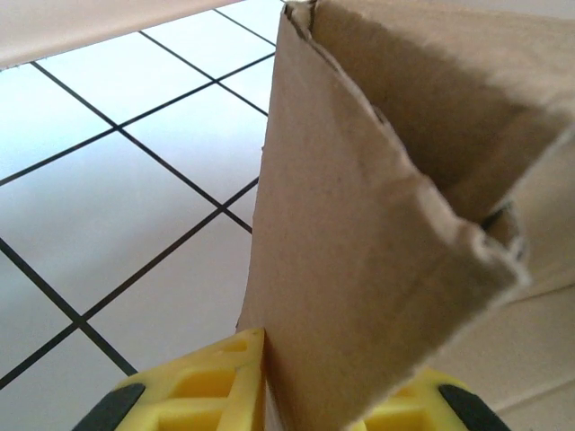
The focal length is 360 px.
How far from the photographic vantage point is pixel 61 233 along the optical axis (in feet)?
0.634

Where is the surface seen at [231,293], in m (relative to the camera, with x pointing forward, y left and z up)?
(0.194, 0.030, -0.041)

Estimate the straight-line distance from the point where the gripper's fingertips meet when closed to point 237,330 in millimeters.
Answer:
71

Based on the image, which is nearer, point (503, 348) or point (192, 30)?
point (503, 348)

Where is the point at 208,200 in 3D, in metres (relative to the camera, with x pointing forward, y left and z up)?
(0.230, 0.050, 0.011)

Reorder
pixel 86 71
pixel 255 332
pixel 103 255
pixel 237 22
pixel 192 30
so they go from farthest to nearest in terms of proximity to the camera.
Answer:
pixel 237 22, pixel 192 30, pixel 86 71, pixel 103 255, pixel 255 332

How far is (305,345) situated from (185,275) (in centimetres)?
13.8

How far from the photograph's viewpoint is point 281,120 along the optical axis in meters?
0.085

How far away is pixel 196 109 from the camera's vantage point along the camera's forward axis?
0.923ft

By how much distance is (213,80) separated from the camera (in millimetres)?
310

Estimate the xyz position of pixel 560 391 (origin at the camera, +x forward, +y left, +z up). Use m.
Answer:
(0.201, -0.156, -0.099)

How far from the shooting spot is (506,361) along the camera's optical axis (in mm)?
205

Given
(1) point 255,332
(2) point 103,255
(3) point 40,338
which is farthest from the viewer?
(2) point 103,255

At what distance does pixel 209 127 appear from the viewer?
272 mm

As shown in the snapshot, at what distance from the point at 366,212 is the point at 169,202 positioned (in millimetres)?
190

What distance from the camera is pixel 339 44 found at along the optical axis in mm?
73

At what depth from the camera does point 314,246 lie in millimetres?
67

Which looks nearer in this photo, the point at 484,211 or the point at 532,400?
the point at 484,211

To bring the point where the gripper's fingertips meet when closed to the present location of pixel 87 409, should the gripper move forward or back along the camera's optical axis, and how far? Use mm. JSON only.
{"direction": "forward", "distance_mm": 55}

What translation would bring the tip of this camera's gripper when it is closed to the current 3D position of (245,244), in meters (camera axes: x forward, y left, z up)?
(0.122, 0.026, 0.018)

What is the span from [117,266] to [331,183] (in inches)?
6.47

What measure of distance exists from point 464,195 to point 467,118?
0.011m

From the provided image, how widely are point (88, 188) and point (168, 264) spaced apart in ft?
0.239

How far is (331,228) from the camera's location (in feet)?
0.201

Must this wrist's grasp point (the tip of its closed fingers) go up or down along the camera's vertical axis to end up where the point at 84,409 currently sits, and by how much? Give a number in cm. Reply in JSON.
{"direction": "down", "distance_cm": 4.7}

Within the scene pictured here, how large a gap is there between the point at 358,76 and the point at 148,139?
215 mm

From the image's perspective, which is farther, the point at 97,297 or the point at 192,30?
the point at 192,30
